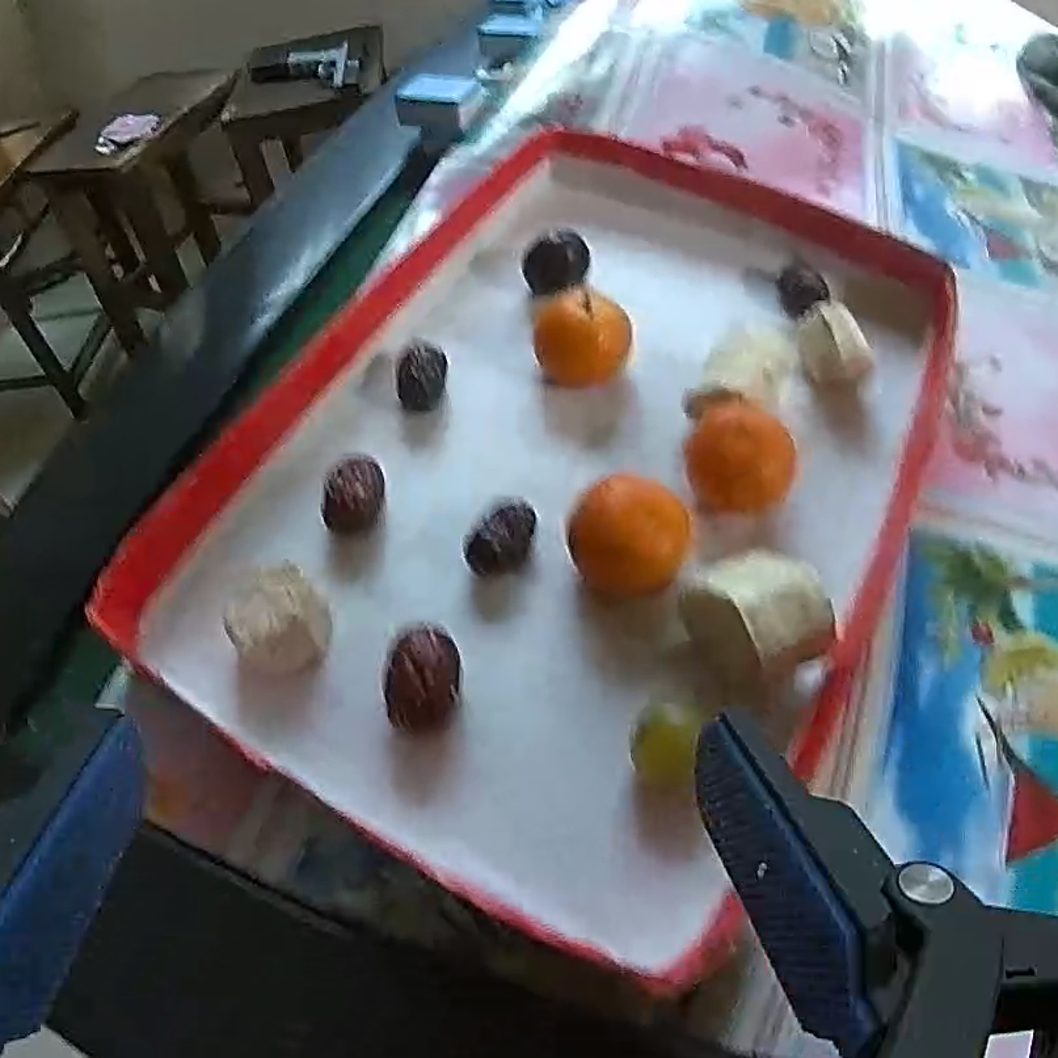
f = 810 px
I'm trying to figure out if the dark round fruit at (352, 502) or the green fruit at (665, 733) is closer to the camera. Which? the green fruit
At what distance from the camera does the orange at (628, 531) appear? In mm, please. about 222 millimetres
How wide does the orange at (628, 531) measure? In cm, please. about 3.5 centimetres
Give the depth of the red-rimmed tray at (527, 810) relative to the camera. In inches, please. about 8.1 inches
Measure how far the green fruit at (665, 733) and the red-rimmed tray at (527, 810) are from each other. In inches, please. about 1.7 inches
